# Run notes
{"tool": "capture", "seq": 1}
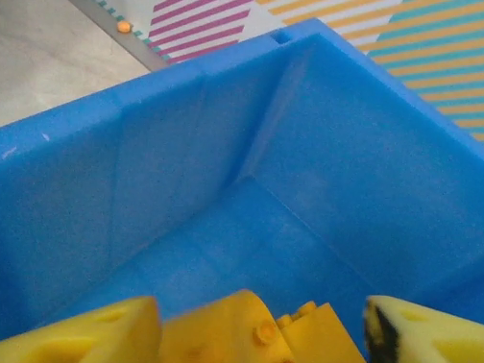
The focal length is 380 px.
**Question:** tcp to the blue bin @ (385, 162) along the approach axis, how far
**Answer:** About 10.4cm.

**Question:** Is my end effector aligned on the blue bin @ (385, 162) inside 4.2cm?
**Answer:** no

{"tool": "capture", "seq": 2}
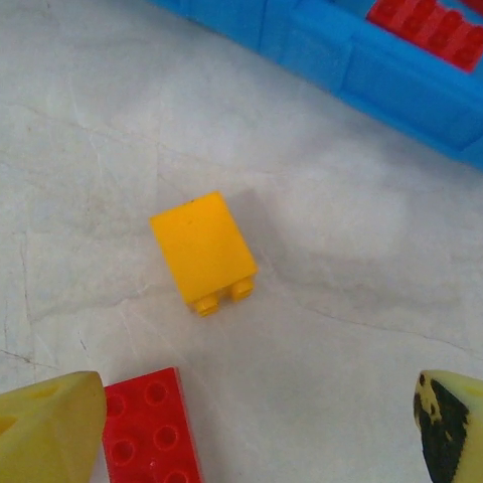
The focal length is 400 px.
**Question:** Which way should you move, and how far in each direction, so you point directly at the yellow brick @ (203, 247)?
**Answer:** The move is 2.2cm left and 0.1cm up.

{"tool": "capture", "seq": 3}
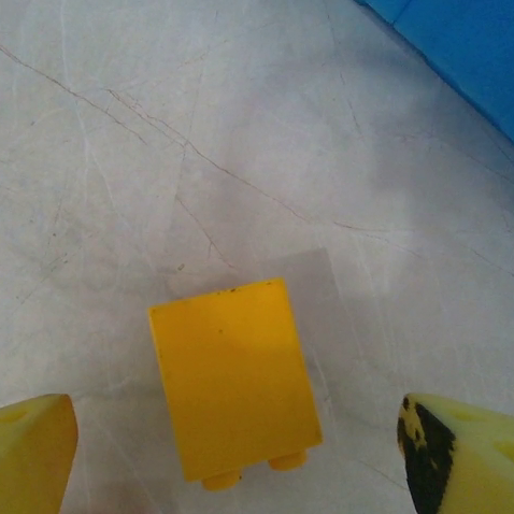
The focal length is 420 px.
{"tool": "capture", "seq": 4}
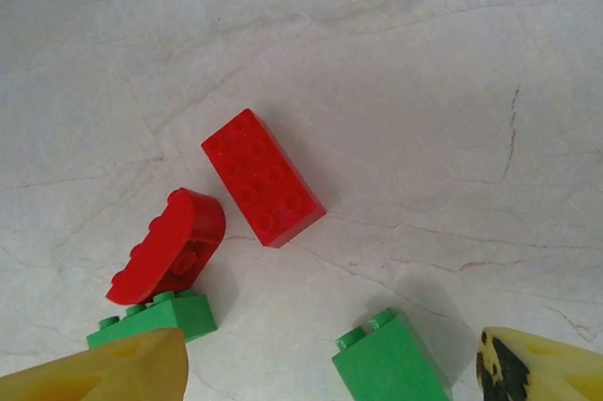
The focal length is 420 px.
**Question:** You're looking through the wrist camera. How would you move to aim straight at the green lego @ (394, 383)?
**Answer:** 2.5cm right and 6.4cm down.

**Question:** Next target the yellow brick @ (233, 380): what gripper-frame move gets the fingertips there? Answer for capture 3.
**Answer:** Looks like 0.1cm left, 0.8cm up and 0.3cm forward.

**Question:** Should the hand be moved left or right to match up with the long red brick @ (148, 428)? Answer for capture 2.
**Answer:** Pretty sure it's left.

